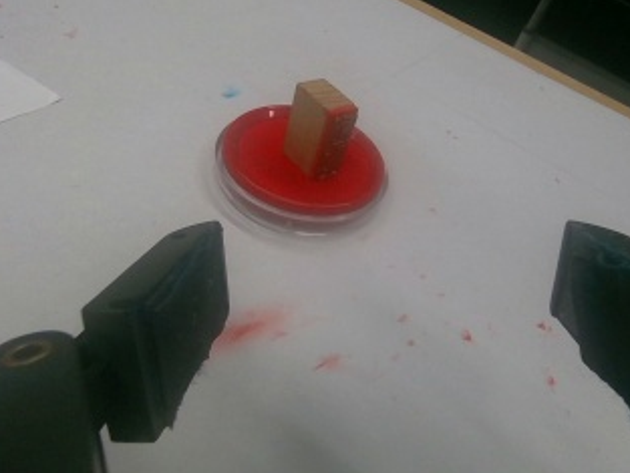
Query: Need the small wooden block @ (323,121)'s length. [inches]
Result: ~1.5 inches.
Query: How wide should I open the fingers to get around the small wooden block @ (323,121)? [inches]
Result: ~1.0 inches.
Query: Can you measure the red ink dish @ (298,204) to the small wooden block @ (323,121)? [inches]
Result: ~1.4 inches.
